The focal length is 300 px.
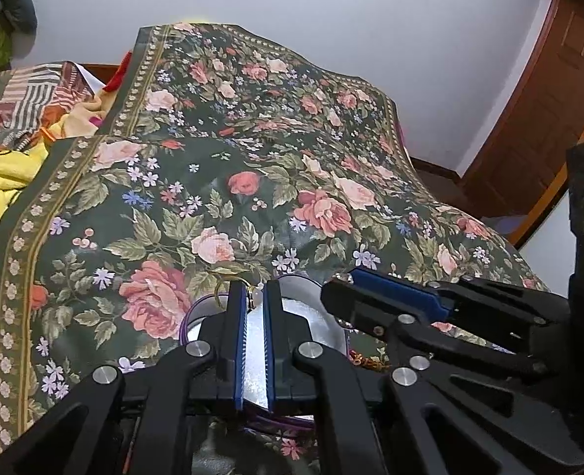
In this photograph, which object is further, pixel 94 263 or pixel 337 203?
pixel 337 203

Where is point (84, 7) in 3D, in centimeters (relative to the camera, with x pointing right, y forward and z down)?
(-91.2, 82.2, -103.6)

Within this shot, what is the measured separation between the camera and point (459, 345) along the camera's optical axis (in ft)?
0.301

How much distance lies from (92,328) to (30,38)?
165.6 cm

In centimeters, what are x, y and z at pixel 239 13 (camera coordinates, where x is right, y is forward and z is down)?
(-21.4, 109.5, -102.0)

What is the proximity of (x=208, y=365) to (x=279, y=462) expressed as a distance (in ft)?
0.356

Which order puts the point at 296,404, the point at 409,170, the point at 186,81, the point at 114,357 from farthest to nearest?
the point at 409,170
the point at 186,81
the point at 114,357
the point at 296,404

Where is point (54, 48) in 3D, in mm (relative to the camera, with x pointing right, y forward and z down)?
(-1133, 903, -909)

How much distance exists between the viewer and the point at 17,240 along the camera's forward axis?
0.508ft

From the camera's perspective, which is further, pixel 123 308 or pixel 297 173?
pixel 297 173

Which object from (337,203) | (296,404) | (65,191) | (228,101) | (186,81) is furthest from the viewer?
(228,101)

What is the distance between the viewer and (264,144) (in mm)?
359

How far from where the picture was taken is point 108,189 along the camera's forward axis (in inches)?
8.25

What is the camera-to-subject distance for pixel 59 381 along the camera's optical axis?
130mm

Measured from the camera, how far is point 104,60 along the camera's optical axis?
1068mm

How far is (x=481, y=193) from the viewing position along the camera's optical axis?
6.295ft

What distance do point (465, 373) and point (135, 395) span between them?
0.097 meters

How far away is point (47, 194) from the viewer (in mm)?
194

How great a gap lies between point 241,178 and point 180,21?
1.291m

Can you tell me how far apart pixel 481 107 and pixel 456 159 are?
1.615 ft

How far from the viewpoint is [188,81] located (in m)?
0.480

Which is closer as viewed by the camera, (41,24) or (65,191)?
(65,191)

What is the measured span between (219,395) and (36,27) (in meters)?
1.716
